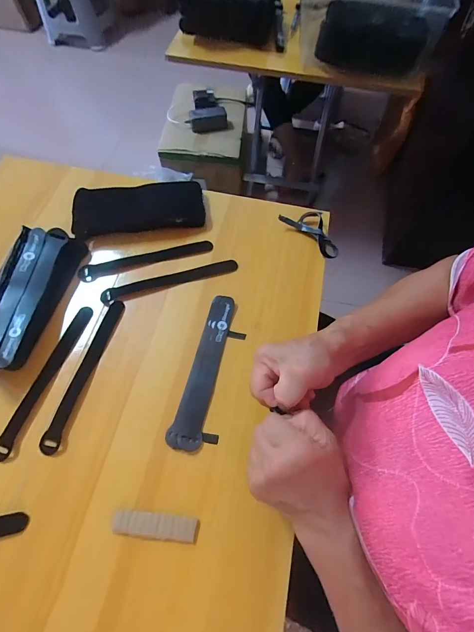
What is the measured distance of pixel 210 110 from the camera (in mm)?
1069

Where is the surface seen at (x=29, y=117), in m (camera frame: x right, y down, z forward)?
(-0.953, -0.914, 1.470)

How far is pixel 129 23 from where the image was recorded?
68.07 inches

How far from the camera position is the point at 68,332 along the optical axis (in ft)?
1.421

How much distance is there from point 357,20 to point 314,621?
959mm

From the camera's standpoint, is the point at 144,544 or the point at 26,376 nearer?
the point at 144,544

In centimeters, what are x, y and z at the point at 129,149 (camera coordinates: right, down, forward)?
(-52.5, -82.1, 154.3)

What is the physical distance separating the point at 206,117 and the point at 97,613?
1239 millimetres

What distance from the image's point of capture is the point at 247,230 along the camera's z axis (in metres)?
0.496

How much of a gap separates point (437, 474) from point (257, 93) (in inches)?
50.61

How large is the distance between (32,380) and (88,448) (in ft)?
0.391

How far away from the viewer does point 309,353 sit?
287 millimetres

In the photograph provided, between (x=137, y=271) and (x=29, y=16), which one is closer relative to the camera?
(x=137, y=271)

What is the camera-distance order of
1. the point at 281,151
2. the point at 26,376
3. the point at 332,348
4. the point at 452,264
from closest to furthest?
1. the point at 332,348
2. the point at 452,264
3. the point at 26,376
4. the point at 281,151

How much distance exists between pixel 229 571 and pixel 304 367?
0.220 meters

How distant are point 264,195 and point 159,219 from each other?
32.52 inches

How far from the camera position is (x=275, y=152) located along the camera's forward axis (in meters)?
1.279

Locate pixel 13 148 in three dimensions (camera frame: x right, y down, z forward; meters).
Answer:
(-1.077, -0.812, 1.551)

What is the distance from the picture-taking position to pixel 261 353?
0.307 m

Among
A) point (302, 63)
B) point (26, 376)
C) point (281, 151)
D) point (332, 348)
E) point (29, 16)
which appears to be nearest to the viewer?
point (332, 348)

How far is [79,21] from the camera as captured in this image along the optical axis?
1634 millimetres

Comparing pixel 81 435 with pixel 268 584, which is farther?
pixel 81 435

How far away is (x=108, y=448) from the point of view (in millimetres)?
363
